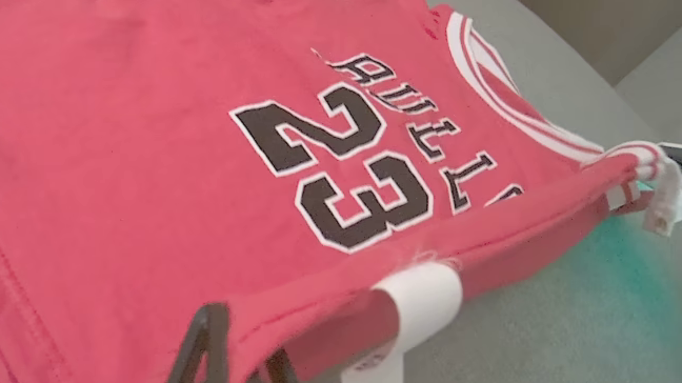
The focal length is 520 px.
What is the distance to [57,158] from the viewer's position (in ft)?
0.622

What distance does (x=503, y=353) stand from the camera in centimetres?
26.1

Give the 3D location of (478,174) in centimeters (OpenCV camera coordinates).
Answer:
(7.8, -0.8, 32.7)

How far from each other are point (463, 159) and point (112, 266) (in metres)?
0.222

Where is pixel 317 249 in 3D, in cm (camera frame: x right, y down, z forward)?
(-1.0, 2.5, 22.6)

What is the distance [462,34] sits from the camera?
43.5cm

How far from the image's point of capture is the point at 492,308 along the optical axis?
273mm

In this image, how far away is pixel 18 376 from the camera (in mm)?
134

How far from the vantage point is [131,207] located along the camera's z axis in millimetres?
193

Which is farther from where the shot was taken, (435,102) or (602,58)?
(602,58)

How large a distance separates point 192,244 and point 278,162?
0.226 ft

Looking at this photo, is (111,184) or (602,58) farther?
(602,58)

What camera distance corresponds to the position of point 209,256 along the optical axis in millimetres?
198

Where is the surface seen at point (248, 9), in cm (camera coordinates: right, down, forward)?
(-5.7, -11.0, 32.9)

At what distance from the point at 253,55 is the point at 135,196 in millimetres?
127

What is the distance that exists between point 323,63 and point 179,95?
0.345 feet

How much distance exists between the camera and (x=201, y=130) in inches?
9.41

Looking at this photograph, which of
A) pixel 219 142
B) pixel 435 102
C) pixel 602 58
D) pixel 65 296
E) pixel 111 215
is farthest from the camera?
pixel 602 58

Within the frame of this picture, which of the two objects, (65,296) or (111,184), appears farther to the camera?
(111,184)

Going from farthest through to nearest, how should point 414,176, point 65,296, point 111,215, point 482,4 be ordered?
point 482,4 → point 414,176 → point 111,215 → point 65,296

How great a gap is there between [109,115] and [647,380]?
337 mm

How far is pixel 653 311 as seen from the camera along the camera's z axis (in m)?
0.372

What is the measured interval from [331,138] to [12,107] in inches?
6.01
